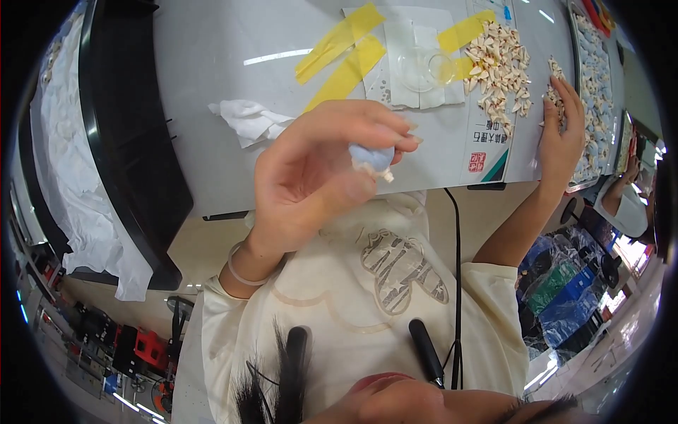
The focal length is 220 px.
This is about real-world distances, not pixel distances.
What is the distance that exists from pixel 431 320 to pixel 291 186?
0.177 m

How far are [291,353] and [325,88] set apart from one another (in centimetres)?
21.7

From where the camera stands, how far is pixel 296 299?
195 millimetres

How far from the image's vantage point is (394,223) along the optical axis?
0.306 m

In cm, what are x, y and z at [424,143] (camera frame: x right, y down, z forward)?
(7.4, -5.6, 17.6)

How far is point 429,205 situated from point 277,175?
1443 millimetres

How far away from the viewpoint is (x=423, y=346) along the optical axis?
0.157 meters

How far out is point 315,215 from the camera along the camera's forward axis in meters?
0.115

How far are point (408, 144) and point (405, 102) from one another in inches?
2.58

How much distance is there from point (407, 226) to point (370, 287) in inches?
5.10

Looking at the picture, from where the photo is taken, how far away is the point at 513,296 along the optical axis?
0.216 m

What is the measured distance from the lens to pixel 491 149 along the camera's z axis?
0.183 meters

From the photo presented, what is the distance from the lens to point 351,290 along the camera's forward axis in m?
0.204

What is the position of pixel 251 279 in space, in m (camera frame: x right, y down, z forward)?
(-0.101, 0.082, 0.223)

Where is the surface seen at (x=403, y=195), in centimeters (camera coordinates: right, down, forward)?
(10.2, -1.9, 34.0)

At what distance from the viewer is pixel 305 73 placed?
0.134 metres

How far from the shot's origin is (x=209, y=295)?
26.7cm
